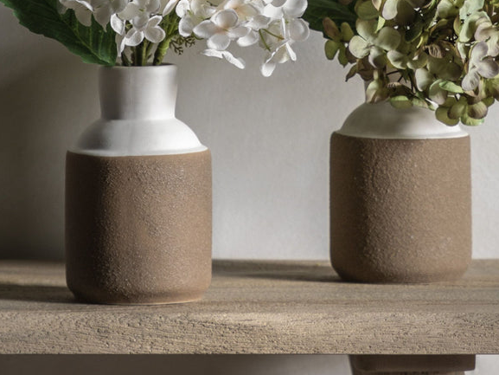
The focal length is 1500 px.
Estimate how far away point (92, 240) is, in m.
1.103
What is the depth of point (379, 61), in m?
1.136
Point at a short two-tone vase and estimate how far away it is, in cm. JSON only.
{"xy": [138, 197], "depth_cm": 109.9}
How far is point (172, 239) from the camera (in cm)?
110.4
